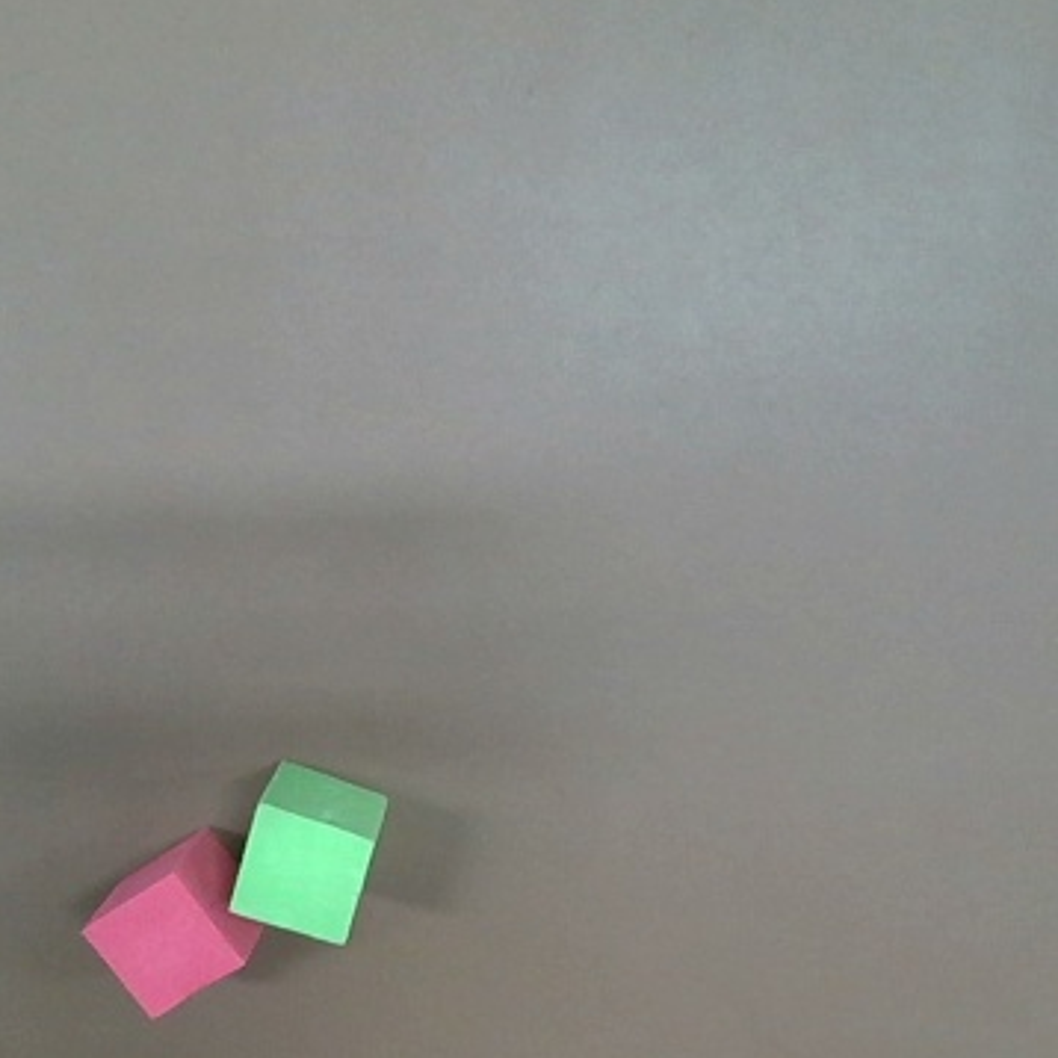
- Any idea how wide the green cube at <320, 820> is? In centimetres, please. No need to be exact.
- 6 centimetres
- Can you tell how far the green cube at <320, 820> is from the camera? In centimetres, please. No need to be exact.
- 55 centimetres
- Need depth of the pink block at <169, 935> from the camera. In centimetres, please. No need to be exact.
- 56 centimetres
